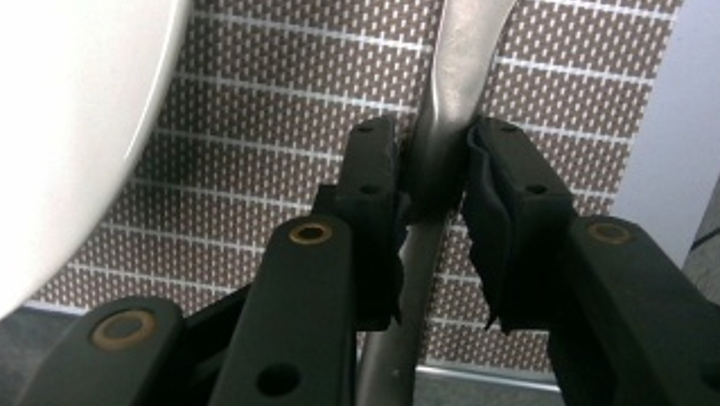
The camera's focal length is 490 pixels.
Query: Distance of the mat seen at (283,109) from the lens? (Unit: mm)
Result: Somewhere near 105 mm.
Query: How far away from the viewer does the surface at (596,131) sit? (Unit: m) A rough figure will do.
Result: 0.10 m, roughly.
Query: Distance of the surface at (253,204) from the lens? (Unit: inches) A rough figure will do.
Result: 5 in.
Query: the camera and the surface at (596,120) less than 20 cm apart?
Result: Yes
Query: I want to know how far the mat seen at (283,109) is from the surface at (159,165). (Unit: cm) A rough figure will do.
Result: Estimated: 3 cm.
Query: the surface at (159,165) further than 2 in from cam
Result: Yes
